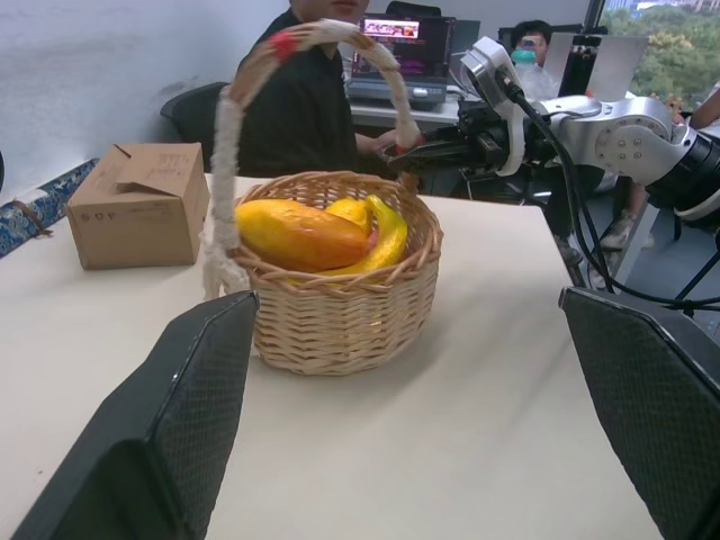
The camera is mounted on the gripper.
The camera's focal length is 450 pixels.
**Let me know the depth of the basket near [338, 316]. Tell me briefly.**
33.0 cm.

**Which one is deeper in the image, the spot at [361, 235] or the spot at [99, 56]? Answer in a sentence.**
My answer is the spot at [99, 56].

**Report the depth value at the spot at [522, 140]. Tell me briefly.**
36.1 cm, roughly.

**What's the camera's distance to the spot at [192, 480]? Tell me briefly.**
6.4 cm from the camera.

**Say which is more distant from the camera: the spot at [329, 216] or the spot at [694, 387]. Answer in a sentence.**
The spot at [329, 216] is more distant.

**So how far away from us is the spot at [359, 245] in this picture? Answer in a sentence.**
The depth is 38.2 cm.

